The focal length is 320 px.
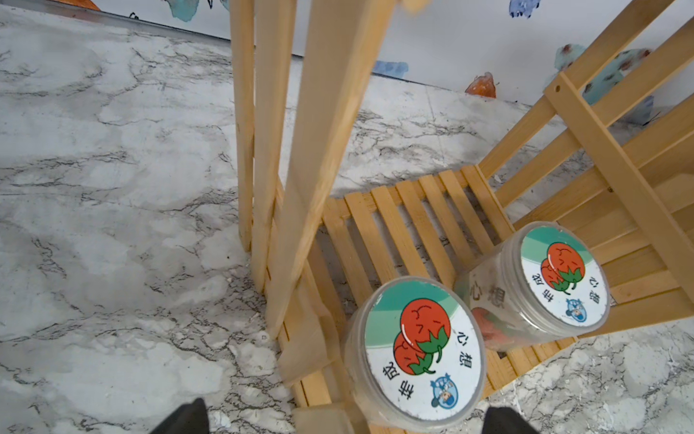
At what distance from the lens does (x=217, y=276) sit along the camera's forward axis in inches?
10.89

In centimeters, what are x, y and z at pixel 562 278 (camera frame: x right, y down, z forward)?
(14.9, 4.0, 22.4)

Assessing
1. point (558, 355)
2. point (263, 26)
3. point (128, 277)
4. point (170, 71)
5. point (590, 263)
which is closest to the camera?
point (263, 26)

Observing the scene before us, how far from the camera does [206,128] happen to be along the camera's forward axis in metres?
0.342

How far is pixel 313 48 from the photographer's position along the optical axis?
8.0 cm

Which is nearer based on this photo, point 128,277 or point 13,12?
point 128,277

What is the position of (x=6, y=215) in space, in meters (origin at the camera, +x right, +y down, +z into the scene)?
(-0.270, -0.001, 0.254)

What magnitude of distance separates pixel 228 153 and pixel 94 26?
205mm

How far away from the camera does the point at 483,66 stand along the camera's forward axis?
1.594 ft

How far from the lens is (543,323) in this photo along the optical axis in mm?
213

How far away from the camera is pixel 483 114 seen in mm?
484

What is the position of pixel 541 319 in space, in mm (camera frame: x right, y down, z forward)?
(129, 64, 213)

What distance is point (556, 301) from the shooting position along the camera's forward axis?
214mm

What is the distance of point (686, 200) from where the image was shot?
0.273 metres

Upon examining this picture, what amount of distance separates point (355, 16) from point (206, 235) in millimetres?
265

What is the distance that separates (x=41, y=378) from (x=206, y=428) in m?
0.191

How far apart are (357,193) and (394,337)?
183 mm

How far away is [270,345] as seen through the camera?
0.263 m

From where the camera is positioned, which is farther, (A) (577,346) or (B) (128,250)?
(A) (577,346)

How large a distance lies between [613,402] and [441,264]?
0.224 m

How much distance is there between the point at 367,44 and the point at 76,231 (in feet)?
0.992

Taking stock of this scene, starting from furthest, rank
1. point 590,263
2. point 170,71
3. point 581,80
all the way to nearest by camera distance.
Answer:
1. point 170,71
2. point 581,80
3. point 590,263

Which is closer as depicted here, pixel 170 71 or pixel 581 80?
pixel 581 80
